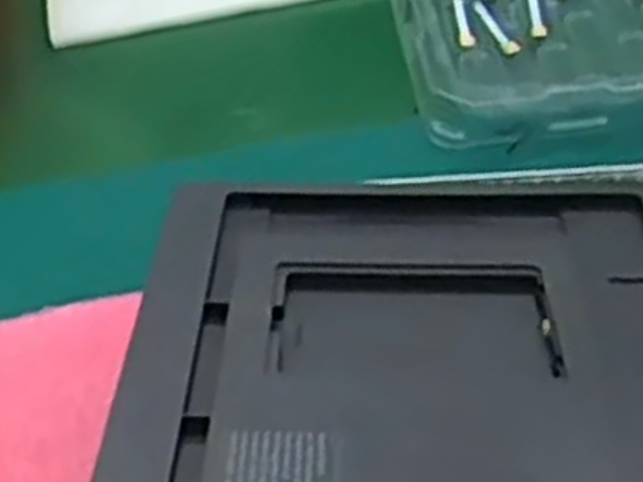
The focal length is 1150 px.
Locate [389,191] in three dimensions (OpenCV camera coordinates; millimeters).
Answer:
(35, -25, 588)

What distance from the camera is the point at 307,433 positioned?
430 millimetres

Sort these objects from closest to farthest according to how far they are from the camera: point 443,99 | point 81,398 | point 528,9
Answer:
1. point 81,398
2. point 443,99
3. point 528,9

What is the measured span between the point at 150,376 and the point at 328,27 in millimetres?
403

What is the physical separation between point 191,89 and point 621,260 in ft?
1.272

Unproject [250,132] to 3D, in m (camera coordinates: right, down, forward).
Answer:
(-0.046, -0.069, 0.733)

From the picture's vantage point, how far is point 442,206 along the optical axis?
579mm

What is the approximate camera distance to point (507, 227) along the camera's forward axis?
56.8 cm

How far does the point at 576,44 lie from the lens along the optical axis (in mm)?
741

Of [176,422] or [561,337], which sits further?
[561,337]

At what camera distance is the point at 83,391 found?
1.793ft

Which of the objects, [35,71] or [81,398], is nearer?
[81,398]

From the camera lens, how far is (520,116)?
0.677 metres

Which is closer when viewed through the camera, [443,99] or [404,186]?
[404,186]

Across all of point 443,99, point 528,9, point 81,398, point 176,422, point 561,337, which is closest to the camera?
point 176,422

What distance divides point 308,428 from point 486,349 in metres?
0.091

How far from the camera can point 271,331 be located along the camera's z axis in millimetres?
491

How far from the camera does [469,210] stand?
0.579 m

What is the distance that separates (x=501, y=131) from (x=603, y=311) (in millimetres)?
204

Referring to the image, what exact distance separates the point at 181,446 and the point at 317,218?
0.564 ft

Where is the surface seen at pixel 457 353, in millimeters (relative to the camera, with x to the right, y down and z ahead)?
(56, 47, 479)

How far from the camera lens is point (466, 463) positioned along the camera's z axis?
1.364 ft

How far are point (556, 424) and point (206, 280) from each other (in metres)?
0.168
